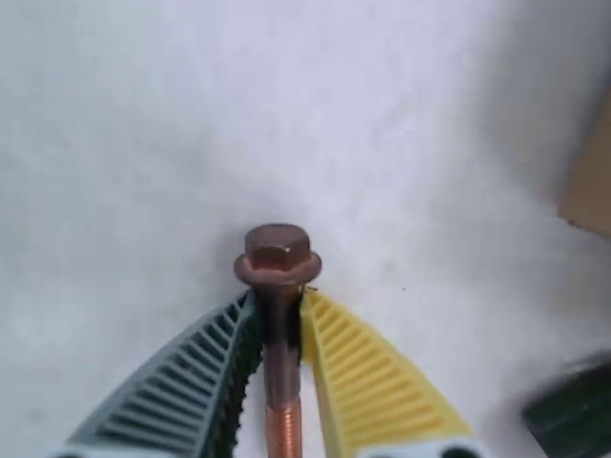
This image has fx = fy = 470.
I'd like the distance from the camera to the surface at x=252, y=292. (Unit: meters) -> Approximately 0.121 m
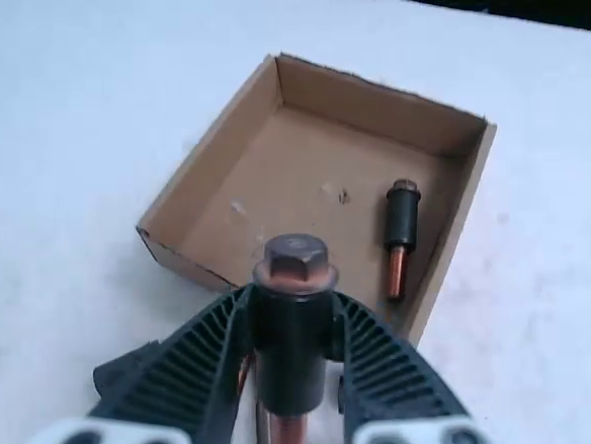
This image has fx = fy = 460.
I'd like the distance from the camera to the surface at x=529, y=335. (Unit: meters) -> Approximately 0.242 m
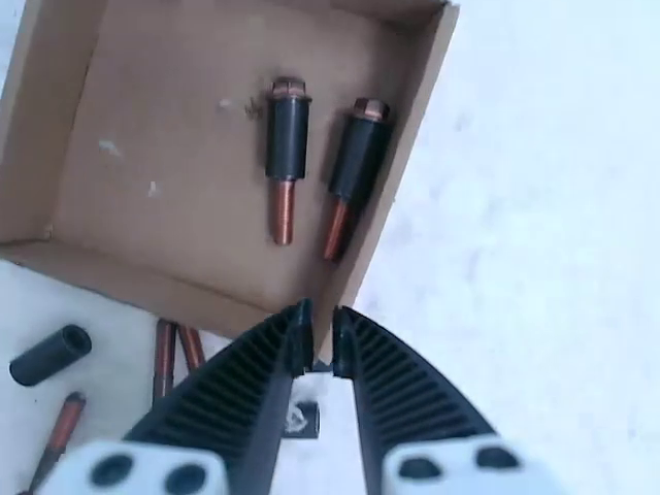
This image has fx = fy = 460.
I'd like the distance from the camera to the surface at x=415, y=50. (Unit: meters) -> Approximately 0.198 m
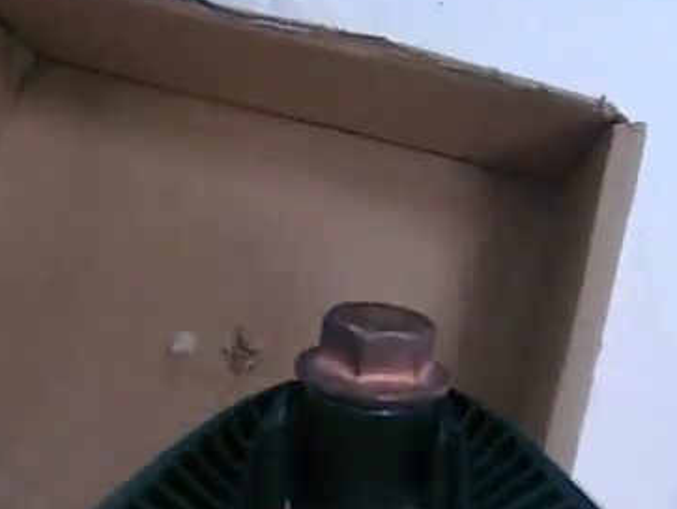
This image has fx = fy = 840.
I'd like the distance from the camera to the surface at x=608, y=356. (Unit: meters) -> Approximately 0.183 m
